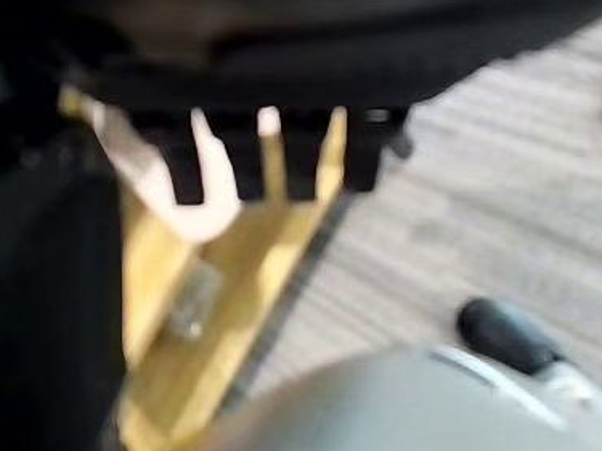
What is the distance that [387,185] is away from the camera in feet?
2.06

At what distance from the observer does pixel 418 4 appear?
5.0 centimetres

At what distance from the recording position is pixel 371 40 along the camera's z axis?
0.06m

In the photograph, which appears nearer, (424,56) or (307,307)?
(424,56)

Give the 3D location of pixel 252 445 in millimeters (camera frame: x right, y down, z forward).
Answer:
(-11, 48, 110)

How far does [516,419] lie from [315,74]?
0.14 m

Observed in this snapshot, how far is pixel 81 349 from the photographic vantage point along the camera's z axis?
7.8cm

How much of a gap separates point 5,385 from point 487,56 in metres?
0.08

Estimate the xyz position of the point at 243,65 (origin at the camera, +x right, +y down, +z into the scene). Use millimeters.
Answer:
(-7, -21, 62)

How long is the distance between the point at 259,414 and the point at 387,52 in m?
0.10

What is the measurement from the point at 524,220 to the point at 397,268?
15.5 centimetres

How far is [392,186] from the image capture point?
62.3cm

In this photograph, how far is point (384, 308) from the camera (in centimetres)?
60.0

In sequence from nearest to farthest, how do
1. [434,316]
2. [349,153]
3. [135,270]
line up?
[349,153]
[135,270]
[434,316]

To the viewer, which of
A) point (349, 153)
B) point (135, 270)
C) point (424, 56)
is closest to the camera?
point (424, 56)

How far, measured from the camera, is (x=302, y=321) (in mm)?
652

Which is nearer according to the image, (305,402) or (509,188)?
(305,402)

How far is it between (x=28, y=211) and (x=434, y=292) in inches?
21.70

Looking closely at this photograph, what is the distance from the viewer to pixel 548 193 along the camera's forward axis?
53.1cm

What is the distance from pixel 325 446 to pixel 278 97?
0.260 feet

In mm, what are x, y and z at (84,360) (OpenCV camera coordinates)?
(-35, 22, 79)

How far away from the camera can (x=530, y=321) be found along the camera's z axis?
518 millimetres

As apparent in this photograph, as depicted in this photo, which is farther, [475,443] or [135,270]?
[135,270]
